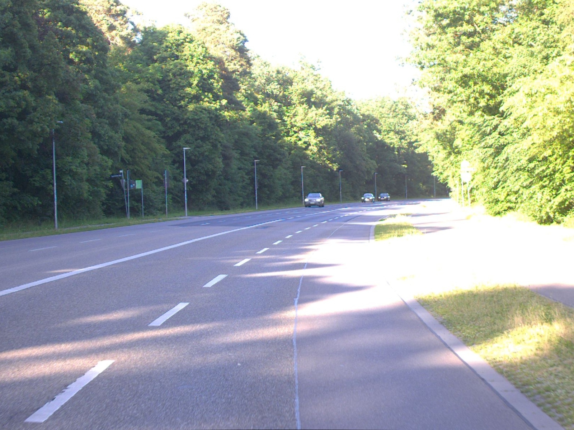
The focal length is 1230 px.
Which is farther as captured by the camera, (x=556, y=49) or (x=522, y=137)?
(x=522, y=137)

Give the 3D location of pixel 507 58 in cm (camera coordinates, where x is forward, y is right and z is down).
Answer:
(5530, 991, -698)

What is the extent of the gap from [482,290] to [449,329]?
4630 mm

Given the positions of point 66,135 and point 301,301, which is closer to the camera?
point 301,301

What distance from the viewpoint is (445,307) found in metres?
16.5

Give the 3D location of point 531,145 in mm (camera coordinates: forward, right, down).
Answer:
(49465, 9846, -2779)

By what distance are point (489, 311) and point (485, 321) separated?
98cm

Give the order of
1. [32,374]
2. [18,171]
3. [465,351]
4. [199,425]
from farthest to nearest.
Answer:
[18,171]
[465,351]
[32,374]
[199,425]

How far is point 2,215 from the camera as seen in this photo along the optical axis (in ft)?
189

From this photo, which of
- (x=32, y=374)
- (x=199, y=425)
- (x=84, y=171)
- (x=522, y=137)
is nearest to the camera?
(x=199, y=425)

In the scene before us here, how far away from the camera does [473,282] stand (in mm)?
19991

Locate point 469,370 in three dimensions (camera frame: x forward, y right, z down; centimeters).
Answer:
(1086, 161, 136)

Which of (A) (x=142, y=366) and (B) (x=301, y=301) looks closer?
(A) (x=142, y=366)

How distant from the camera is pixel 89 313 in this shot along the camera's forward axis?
607 inches

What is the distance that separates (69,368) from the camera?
34.5 ft

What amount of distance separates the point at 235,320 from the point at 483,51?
45.6 m

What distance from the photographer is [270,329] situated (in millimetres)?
13827

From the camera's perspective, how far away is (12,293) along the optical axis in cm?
1838

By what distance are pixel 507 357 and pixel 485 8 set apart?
4697 centimetres

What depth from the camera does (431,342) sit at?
13.0 metres

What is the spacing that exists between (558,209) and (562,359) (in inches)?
1460

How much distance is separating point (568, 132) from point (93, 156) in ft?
94.0

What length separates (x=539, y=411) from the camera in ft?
29.0
